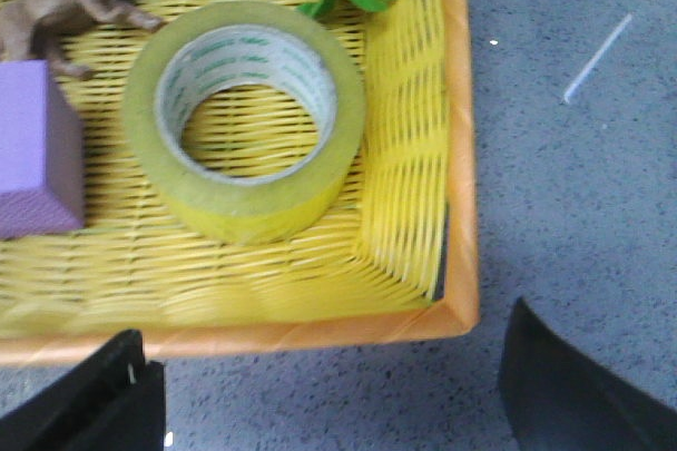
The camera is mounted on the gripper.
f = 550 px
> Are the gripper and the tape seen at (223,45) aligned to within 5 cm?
no
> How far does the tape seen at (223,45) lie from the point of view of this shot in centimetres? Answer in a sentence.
The tape seen at (223,45) sits about 27.5 cm away.
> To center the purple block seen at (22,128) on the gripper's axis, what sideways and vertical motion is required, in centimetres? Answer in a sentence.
The alignment correction needed for the purple block seen at (22,128) in the tool frame is 12.9 cm left and 2.3 cm up.
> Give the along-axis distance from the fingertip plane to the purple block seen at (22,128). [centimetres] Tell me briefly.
Roughly 13.3 cm.
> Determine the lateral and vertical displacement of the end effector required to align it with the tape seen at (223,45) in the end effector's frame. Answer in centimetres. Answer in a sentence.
In the gripper frame, pointing the fingers straight at the tape seen at (223,45) calls for a shift of 5.1 cm left and 5.4 cm up.
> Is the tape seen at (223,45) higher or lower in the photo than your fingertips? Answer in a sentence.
The tape seen at (223,45) is higher in the photo.
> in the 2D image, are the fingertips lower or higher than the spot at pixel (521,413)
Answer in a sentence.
The fingertips are higher in the 2D image.
